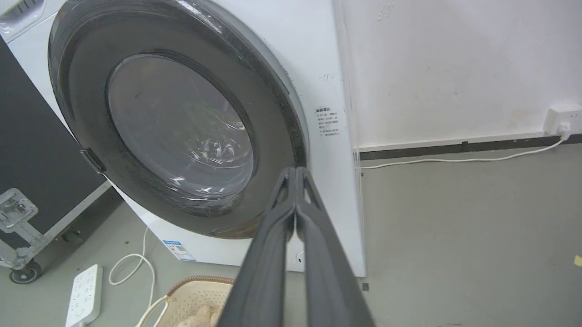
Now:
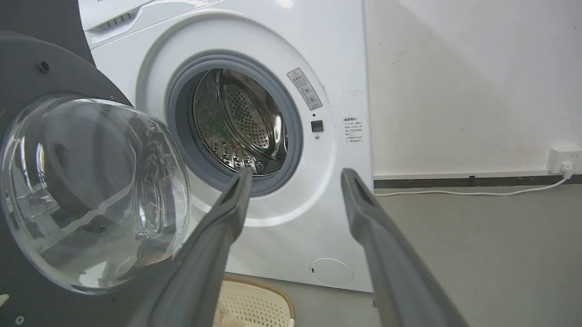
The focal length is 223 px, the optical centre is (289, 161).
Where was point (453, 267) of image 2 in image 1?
[443, 242]
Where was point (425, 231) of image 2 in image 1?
[415, 205]
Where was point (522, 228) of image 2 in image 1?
[515, 196]
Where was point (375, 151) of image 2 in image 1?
[363, 121]
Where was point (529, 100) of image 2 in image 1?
[531, 56]
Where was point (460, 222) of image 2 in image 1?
[451, 193]
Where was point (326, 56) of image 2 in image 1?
[285, 31]
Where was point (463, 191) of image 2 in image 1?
[455, 158]
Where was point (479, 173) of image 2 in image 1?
[472, 138]
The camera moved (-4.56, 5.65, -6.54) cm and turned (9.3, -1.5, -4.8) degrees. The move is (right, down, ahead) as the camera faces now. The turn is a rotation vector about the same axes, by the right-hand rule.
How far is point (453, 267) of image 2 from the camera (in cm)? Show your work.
Same point in image 1: (443, 242)
Lens distortion: small
Corrected for the turn = (443, 242) rotated by (-9.3, 1.5, 4.8) degrees = (455, 303)
Shift in y = 303 - 267 = 36 px
Pixels from centre = 303 - 161 = 142 px
Depth = (focal length · move down - pixels from centre · move ahead) / shift = (223 · 5.65 - 142 · (-6.54)) / 36 = (1259.95 - (-928.68)) / 36 = 2188.63 / 36 = 60.8 cm
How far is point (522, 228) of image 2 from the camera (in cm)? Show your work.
Same point in image 1: (515, 196)
Lens distortion: too large to triangulate
Depth ≈ 66.6 cm
